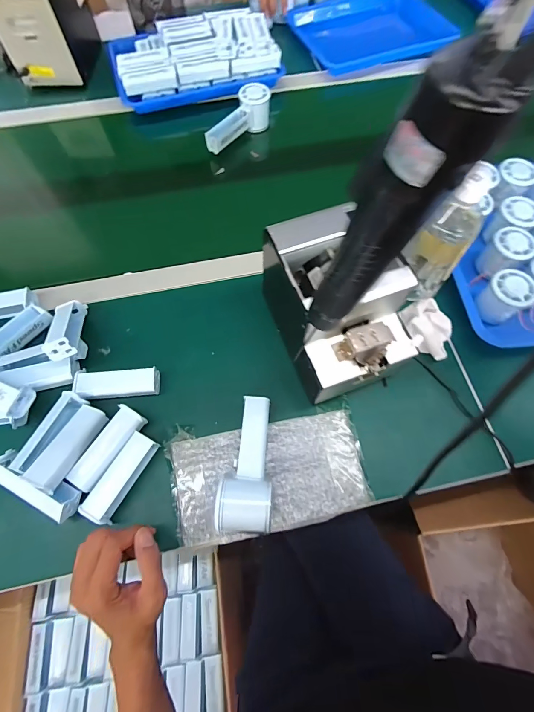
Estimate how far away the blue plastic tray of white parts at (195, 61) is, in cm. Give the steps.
Edges: (114, 79), (278, 45)
Physical size ≈ 34.0 cm
Apparent size = √((278 − 114)² + (79 − 45)²) = 167 px
Focal length ≈ 340 px
Depth = focal length × physical size ÷ apparent size = 340 × 34.0 ÷ 167 = 69.2 cm
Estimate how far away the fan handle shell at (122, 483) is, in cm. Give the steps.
Edges: (148, 437), (91, 522)
Physical size ≈ 12.2 cm
Apparent size = √((148 − 91)² + (522 − 437)²) = 102 px
Depth = focal length × physical size ÷ apparent size = 340 × 12.2 ÷ 102 = 40.7 cm
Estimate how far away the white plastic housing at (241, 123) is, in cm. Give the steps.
Edges: (268, 88), (215, 155)
Physical size ≈ 15.8 cm
Apparent size = √((268 − 215)² + (155 − 88)²) = 85 px
Depth = focal length × physical size ÷ apparent size = 340 × 15.8 ÷ 85 = 63.2 cm
